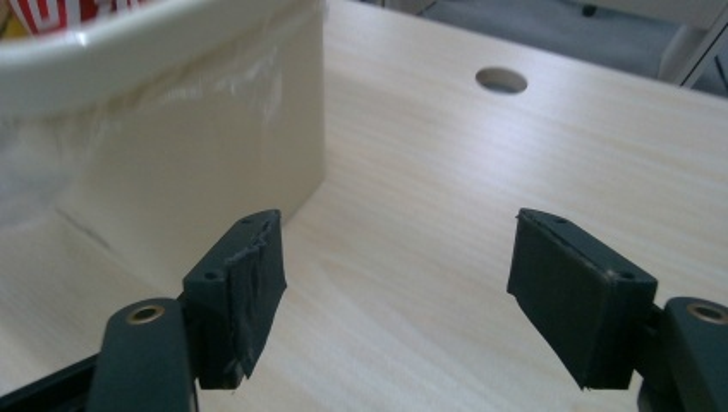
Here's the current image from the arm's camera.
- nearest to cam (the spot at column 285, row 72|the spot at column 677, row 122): The spot at column 285, row 72
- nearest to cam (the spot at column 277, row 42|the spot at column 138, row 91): The spot at column 138, row 91
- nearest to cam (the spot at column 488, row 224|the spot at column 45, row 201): The spot at column 45, row 201
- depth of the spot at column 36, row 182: 4.7 inches
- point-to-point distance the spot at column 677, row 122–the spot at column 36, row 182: 17.2 inches
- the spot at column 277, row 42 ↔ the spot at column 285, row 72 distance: 0.7 inches
